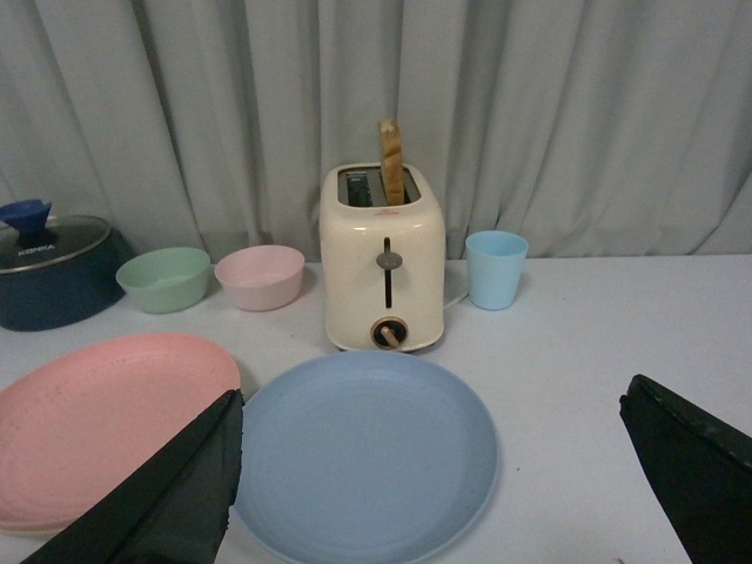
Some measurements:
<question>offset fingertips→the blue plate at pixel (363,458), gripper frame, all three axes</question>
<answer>20 mm left, 258 mm down, 197 mm forward.</answer>
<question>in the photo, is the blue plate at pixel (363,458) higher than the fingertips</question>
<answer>No.</answer>
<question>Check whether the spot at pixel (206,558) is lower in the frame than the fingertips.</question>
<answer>Yes.</answer>
